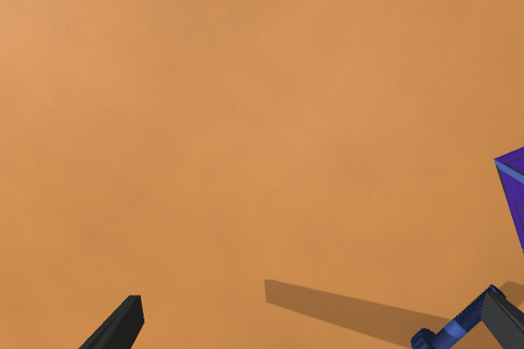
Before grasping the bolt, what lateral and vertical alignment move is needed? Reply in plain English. The in-plane displacement between the gripper axis and the bolt amounts to 2 inches right and 1 inch down.
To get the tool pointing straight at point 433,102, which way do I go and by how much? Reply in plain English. Relative to where the gripper currently aims, point 433,102 lies 1 inch right and 2 inches up.
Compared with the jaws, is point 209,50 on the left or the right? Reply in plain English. Point 209,50 lies to the gripper's left.
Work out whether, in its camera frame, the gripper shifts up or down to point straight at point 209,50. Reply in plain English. From the wrist cam's viewpoint, getting the tool on point 209,50 means going up.
